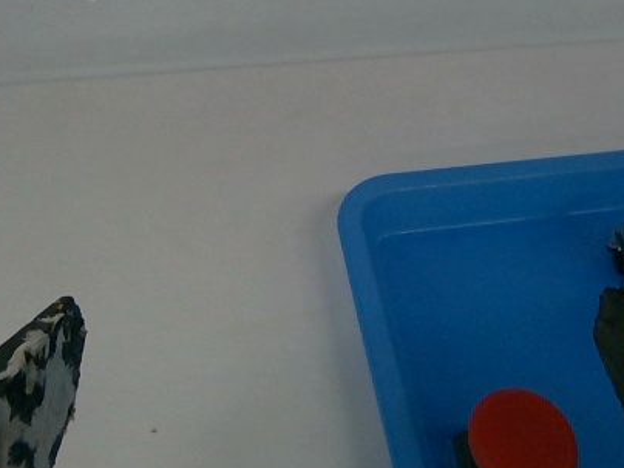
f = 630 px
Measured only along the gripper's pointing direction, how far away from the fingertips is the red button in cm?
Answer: 7.2
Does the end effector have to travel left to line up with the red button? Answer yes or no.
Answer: no
